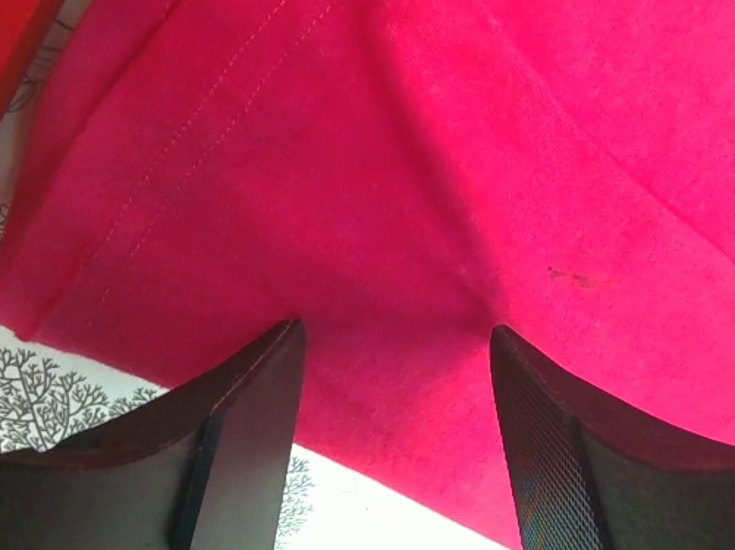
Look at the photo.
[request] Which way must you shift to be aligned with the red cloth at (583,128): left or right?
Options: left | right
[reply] right
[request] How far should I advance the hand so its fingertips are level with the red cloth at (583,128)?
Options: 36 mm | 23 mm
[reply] 36 mm
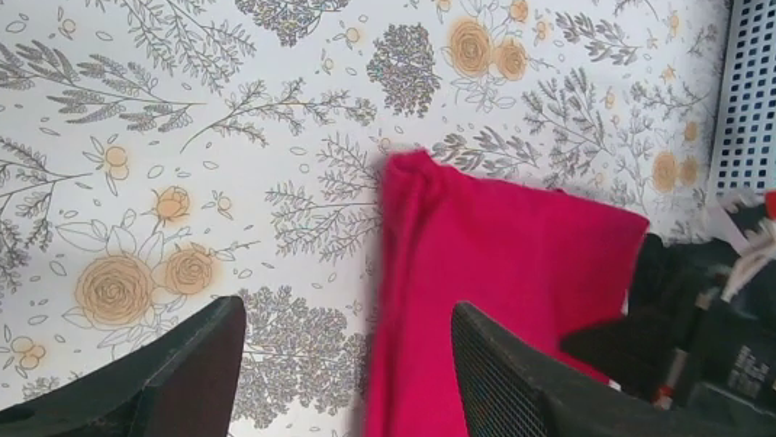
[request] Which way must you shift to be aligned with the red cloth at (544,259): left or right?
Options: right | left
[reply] right
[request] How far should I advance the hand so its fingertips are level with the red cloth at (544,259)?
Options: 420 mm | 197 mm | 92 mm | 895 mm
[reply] 197 mm
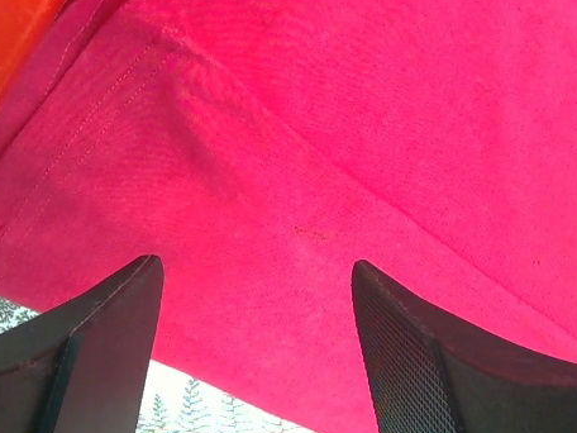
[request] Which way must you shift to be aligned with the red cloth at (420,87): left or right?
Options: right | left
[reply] right
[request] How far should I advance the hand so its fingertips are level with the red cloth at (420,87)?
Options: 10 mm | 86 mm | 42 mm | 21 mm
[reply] 86 mm
